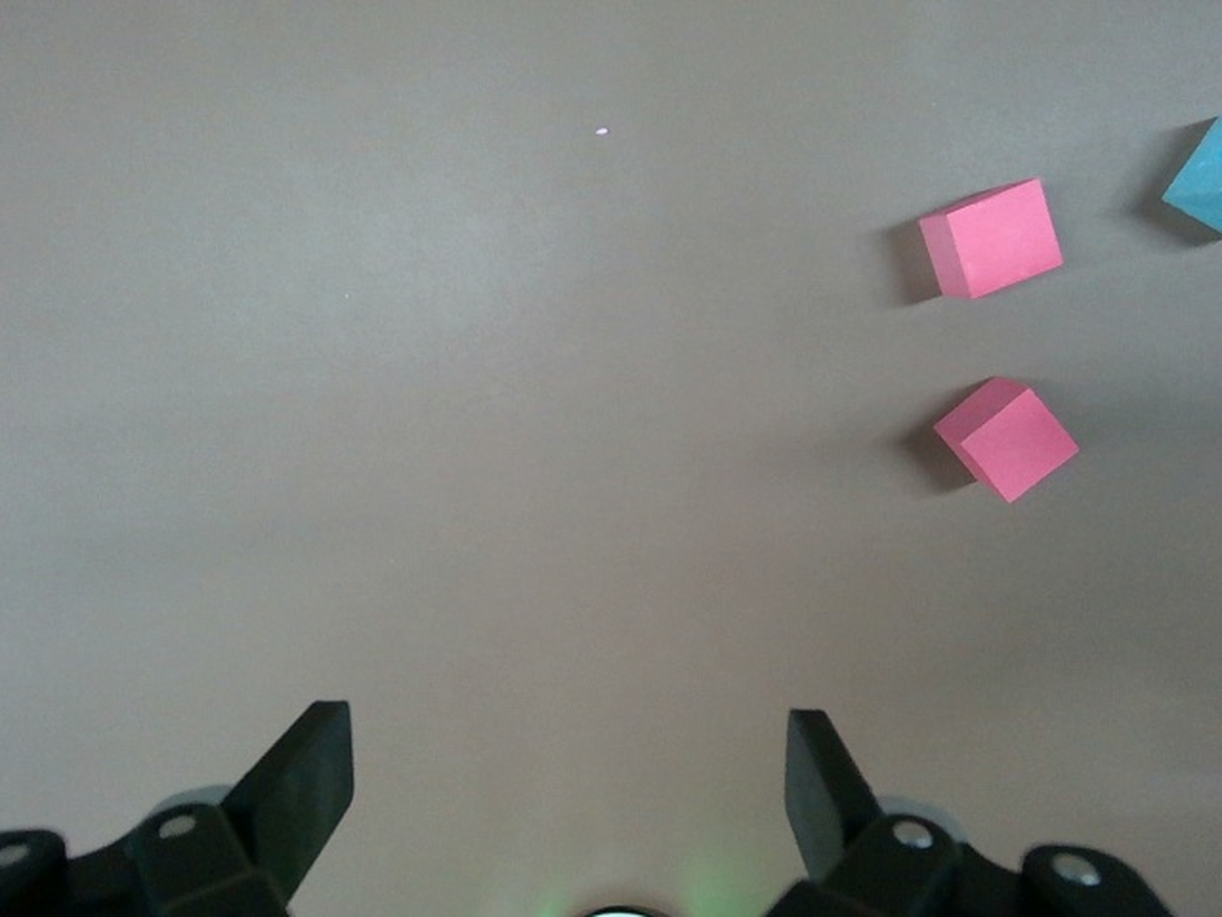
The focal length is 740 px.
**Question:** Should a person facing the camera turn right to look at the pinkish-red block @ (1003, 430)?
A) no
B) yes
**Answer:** A

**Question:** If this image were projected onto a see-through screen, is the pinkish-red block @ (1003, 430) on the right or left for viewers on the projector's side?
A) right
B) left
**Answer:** A

